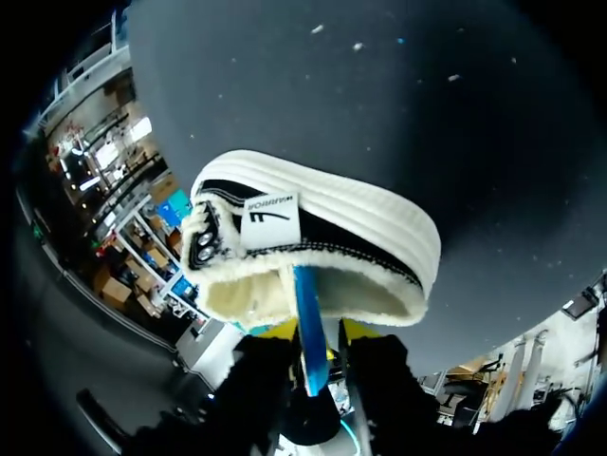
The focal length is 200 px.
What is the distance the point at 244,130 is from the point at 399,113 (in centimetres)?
12.3

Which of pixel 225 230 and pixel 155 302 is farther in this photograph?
pixel 155 302

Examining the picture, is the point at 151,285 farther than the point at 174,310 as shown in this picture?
No

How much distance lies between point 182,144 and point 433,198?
33.0 cm

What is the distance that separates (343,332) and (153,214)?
9.090 feet

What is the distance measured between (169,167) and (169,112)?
24.4 centimetres

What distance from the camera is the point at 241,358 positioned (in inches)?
2.44

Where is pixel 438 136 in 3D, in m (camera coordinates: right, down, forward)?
(0.054, -0.047, 0.067)

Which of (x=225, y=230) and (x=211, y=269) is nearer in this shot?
(x=211, y=269)

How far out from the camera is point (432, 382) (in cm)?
95.1

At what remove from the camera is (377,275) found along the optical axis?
0.087 metres

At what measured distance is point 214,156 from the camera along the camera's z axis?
0.640 ft

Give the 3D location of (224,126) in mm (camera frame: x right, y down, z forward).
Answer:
(-86, -107, 147)

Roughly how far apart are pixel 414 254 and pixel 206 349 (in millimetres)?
4856

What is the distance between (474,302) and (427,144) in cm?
12.7

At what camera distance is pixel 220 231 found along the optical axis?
0.391ft

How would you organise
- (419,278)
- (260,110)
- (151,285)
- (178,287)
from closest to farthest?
1. (419,278)
2. (260,110)
3. (151,285)
4. (178,287)

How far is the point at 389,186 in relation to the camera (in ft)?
0.344

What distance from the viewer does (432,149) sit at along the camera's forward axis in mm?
74

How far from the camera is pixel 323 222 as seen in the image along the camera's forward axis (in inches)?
4.14

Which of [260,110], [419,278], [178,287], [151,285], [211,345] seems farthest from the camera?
[211,345]

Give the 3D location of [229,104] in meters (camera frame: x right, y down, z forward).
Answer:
(-0.072, -0.113, 0.122)

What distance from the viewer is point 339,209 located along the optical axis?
10.5 cm
